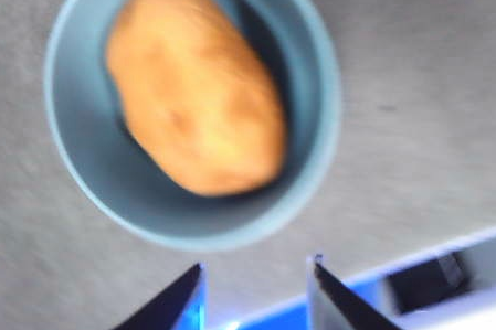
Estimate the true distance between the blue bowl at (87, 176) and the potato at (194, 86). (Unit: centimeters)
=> 6.9 centimeters
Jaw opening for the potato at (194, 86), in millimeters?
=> 67 millimeters
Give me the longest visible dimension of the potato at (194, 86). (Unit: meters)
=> 0.098 meters
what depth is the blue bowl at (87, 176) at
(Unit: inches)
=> 9.0 inches
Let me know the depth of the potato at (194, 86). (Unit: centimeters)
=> 20.3 centimeters
